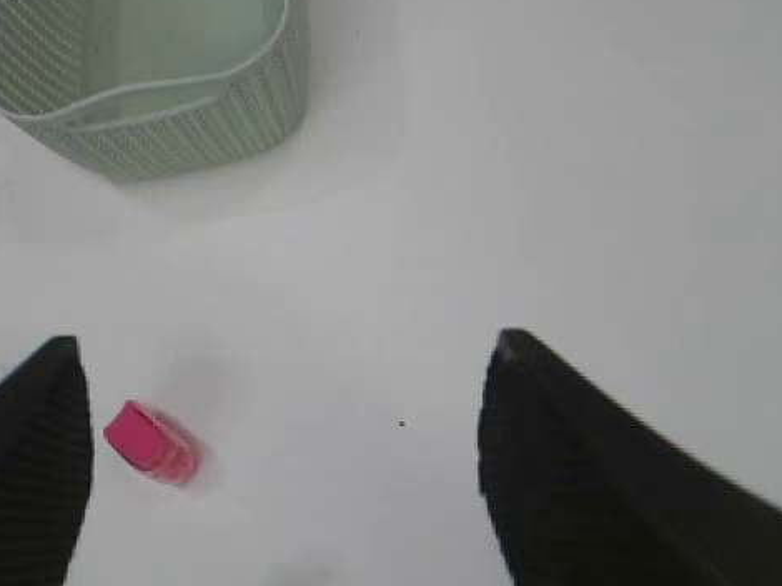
1. Range to the pink sharpener? [cm]
Estimated at 34.0 cm.
2. What does the pink sharpener measure lengthwise? [cm]
4.3 cm, roughly.
3. Determine whether the pink sharpener is narrower than 1 cm. Yes or no?
no
